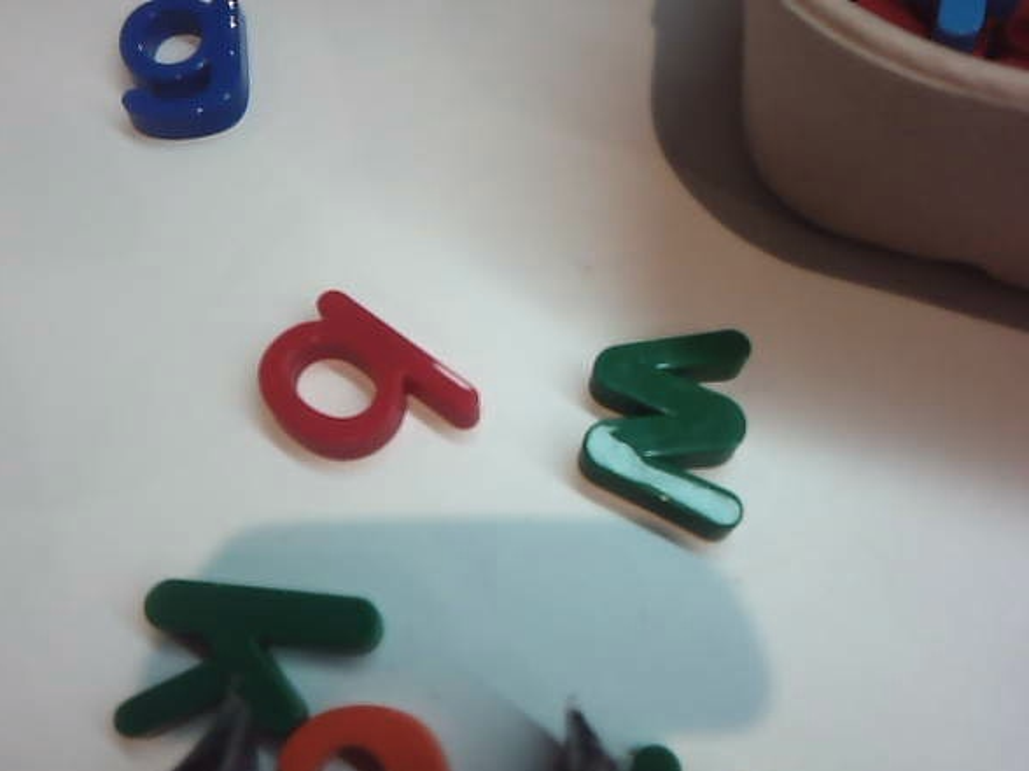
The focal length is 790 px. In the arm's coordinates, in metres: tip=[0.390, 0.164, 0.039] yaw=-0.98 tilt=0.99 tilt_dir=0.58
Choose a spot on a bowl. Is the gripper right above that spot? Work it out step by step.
Bowl: at (889, 142)
Going straight down, the gripper lands at: (410, 732)
Error right in the picture: about 0.060 m
Error up in the picture: about 0.069 m
Picture right, in the arm's axes = (cos(yaw), sin(yaw)) = (cos(-0.98), sin(-0.98)) = (0.557, -0.830)
Picture up, in the arm's axes = (-sin(yaw), cos(yaw)) = (0.830, 0.557)
Move = error right * picture right + error up * picture up = 0.060 * (0.557, -0.830) + 0.069 * (0.830, 0.557) = (0.091, -0.011) m
Goal = tip + move = (0.390, 0.164) + (0.091, -0.011) = (0.481, 0.153) m
Length of the move = sqrt(0.091^2 + (-0.011)^2) = 0.092 m
Lined up (within 0.02 m)? 0.092 >= 0.02, so no
